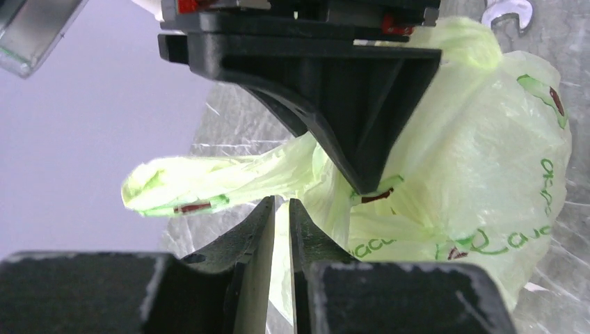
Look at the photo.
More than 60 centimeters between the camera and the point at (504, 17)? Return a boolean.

false

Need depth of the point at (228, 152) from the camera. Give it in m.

roughly 0.562 meters

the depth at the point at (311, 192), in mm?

roughly 168 millimeters

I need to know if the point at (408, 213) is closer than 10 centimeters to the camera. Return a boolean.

false

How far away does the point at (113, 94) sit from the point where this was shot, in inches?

roughly 20.4 inches

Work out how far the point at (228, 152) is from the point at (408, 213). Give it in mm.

roughly 427 millimeters

